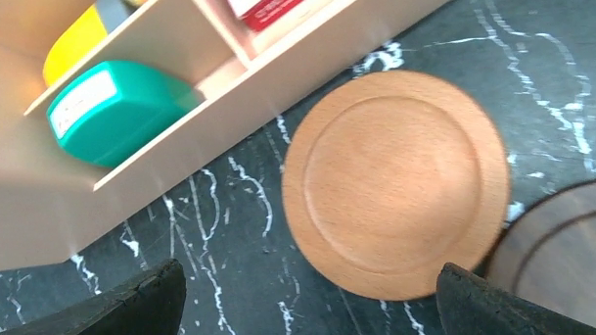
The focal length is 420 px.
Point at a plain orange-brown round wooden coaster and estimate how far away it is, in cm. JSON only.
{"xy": [397, 178], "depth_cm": 16.6}
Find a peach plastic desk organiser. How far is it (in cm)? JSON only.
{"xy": [5, 197], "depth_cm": 14.3}
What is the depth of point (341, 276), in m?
0.174
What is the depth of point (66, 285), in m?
0.232
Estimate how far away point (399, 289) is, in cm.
16.6
